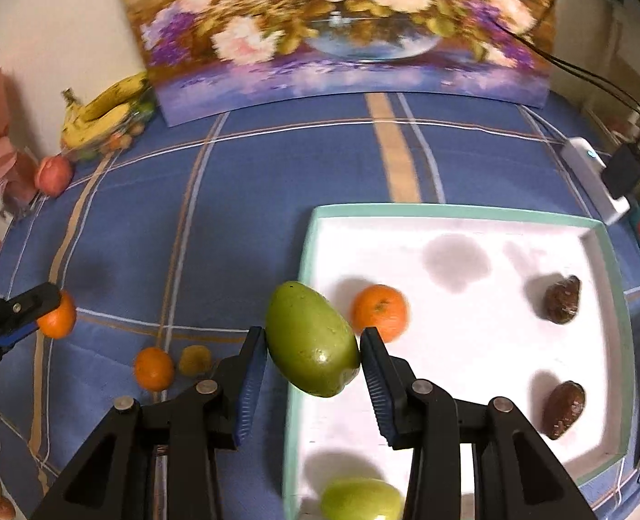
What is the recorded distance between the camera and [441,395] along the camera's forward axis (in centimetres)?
7.2

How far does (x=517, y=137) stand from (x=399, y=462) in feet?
1.180

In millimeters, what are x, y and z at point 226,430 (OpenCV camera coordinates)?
(-25, 46, 63)

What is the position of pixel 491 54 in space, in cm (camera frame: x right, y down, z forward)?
(22.7, -26.7, 23.9)

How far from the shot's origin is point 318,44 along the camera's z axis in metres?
0.262

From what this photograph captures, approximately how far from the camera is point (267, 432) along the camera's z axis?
164mm

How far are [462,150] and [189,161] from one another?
0.302 m

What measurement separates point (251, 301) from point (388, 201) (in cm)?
13.8

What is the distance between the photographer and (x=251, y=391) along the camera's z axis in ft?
0.278

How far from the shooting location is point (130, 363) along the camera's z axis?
0.634ft

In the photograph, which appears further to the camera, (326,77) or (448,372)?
(326,77)

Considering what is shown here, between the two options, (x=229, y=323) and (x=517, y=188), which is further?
(x=517, y=188)

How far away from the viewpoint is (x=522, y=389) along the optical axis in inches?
5.88

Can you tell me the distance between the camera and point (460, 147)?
0.817 ft

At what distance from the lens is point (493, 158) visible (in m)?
0.241

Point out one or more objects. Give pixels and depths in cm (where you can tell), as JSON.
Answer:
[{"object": "white tray", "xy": [605, 241]}, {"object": "green mango", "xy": [310, 345], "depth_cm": 10.4}]

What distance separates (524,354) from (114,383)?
34.3cm

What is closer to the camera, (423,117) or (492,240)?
(492,240)
